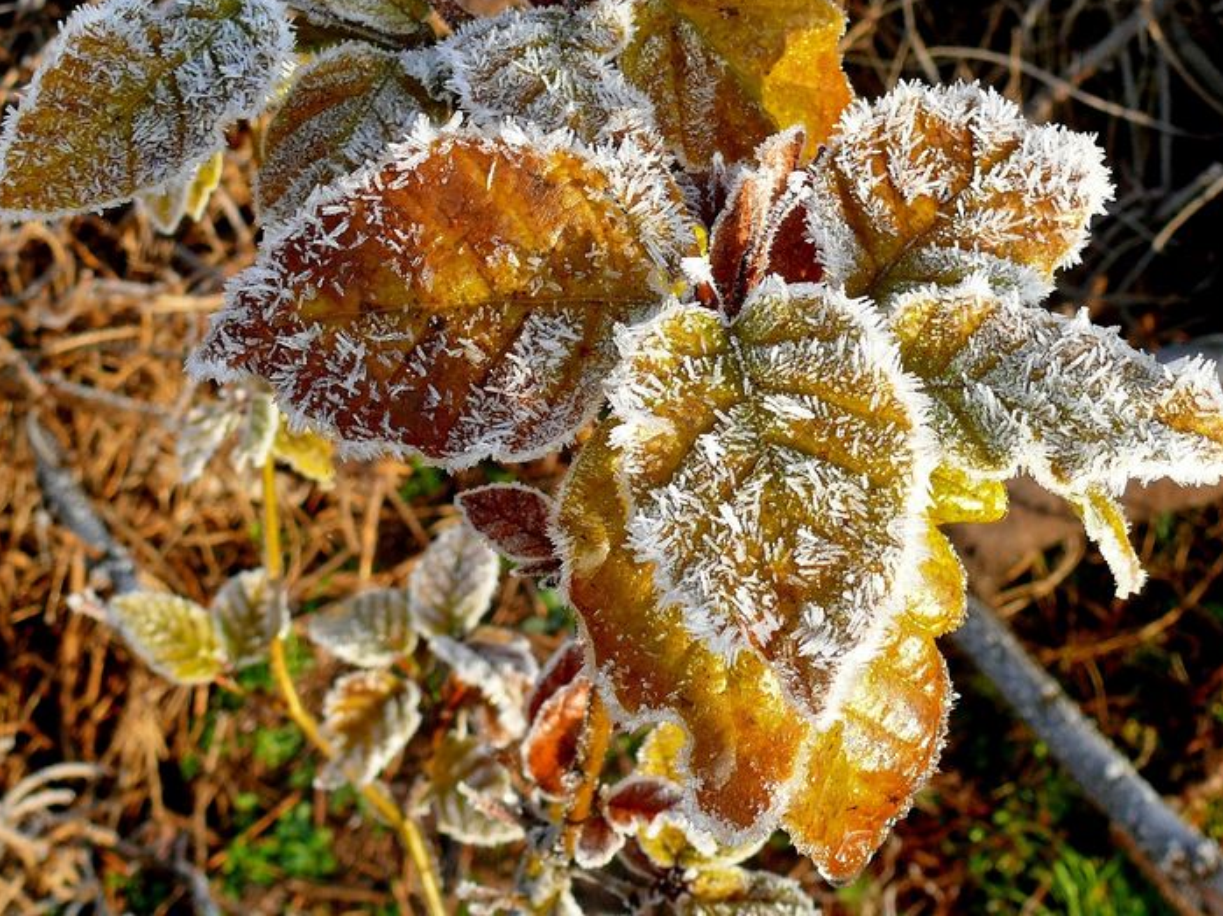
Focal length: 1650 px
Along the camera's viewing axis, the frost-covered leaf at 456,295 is 19.7 centimeters out.
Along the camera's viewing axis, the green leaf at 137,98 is 21.4 centimeters out.
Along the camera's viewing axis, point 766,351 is 19.0 centimeters out.
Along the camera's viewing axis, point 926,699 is 21.4 centimeters out.
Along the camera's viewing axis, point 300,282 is 19.1 centimeters out.
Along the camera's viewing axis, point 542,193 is 19.6 centimeters out.
